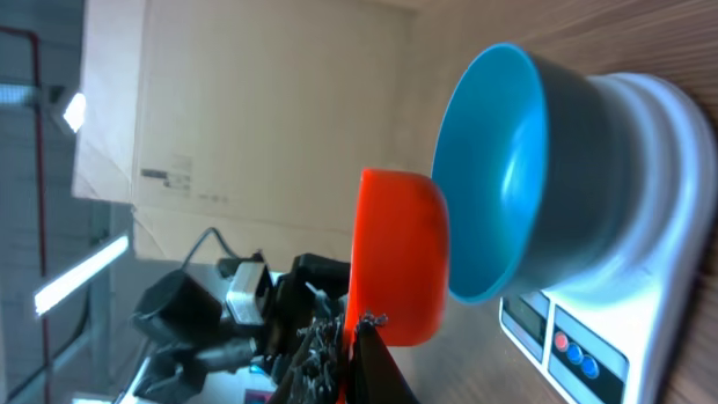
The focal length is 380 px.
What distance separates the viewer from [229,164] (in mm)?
1051

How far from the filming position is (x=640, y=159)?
0.192 meters

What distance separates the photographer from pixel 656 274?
0.650 feet

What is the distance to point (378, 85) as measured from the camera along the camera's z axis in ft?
3.259

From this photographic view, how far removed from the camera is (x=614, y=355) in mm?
218

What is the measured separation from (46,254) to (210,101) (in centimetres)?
379.1

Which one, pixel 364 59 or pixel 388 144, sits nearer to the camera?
pixel 364 59

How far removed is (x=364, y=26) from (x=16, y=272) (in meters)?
4.393

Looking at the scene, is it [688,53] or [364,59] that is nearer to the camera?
[688,53]

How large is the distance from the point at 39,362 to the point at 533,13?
518.9 centimetres

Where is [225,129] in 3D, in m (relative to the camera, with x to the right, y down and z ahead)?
(-0.365, -0.199, 1.018)

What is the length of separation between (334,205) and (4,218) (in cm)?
401.5

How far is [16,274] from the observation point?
3.572 meters

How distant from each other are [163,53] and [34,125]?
334.5 centimetres

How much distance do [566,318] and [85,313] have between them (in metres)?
4.619

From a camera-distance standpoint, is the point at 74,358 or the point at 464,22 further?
the point at 74,358

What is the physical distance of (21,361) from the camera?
3736 mm

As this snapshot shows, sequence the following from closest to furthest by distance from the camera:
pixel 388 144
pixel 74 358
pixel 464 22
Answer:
pixel 464 22, pixel 388 144, pixel 74 358

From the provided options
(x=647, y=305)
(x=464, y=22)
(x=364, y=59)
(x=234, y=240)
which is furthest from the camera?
(x=234, y=240)

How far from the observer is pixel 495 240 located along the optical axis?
306 millimetres

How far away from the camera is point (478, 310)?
0.428 m

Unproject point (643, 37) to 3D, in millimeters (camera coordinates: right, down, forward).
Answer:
(191, -110, 252)

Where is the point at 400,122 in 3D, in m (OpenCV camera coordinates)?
(0.104, -0.202, 0.953)
